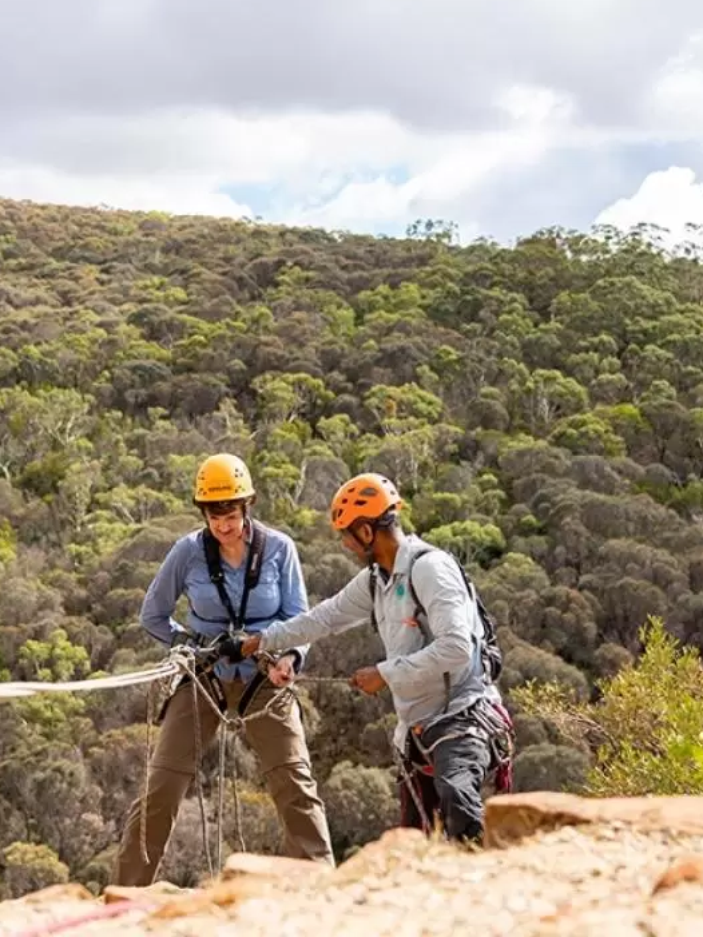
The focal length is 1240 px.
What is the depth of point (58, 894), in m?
3.840
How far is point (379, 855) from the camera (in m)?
3.793
